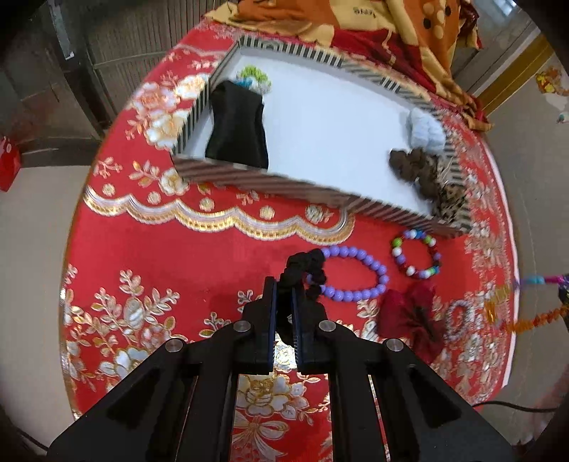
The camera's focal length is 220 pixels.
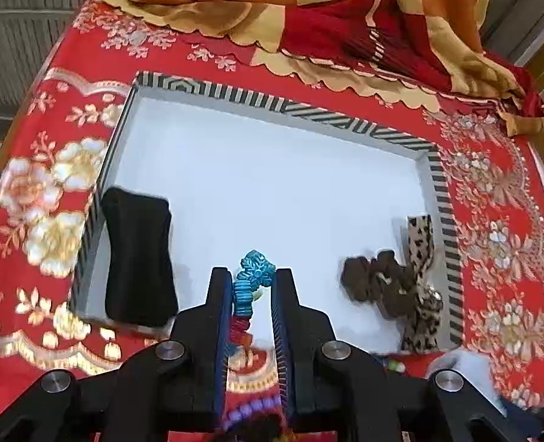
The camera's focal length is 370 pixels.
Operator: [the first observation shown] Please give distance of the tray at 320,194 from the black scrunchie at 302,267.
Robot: 0.076m
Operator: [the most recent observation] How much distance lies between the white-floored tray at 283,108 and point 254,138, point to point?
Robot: 0.041m
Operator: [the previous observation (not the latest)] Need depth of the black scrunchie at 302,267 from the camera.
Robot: 0.120m
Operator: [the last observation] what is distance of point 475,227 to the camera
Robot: 0.409m
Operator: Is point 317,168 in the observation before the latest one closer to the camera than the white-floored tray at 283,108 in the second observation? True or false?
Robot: true
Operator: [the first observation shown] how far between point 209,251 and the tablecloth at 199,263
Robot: 0.013m
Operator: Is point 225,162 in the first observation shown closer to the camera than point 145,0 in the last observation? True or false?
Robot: true
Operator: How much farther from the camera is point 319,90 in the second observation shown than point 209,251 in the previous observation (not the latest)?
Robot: 0.250m
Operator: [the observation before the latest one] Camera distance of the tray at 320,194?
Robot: 0.173m
